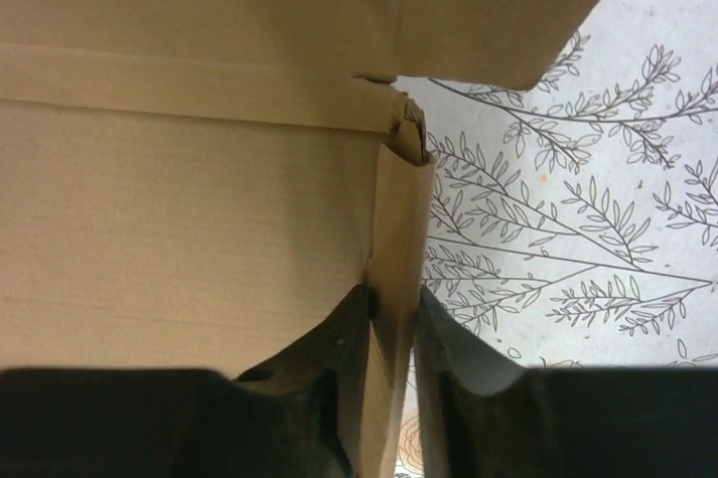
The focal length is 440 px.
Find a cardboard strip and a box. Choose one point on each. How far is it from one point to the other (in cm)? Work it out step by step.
Cardboard strip: at (16, 72), depth ≈ 12.2 cm
Box: at (197, 168), depth ≈ 13.3 cm
Difference across the image ≈ 5.3 cm
Depth difference = 13.3 - 12.2 = 1.1 cm
Distance = √(difference across the image² + depth difference²) = √(5.3² + 1.1²) = 5.4 cm
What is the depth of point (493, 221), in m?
0.140
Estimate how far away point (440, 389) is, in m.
0.066
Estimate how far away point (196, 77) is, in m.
0.121
